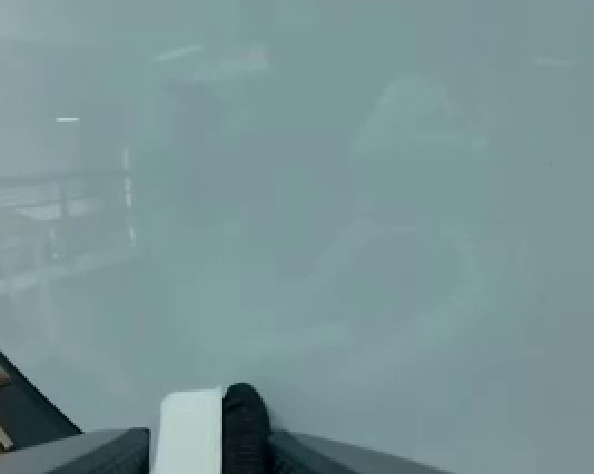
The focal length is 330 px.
Pick the nearer of point (414, 154) and point (127, 230).
Answer: point (414, 154)
camera to point (439, 190) distance pls
Measure in cm.
Answer: 8.7
Any idea how far point (512, 181) is from point (87, 127) in cm?
Answer: 16.9
Estimate the real-world distance between point (414, 154) and point (439, 190). Measure in cm.
Answer: 1.1
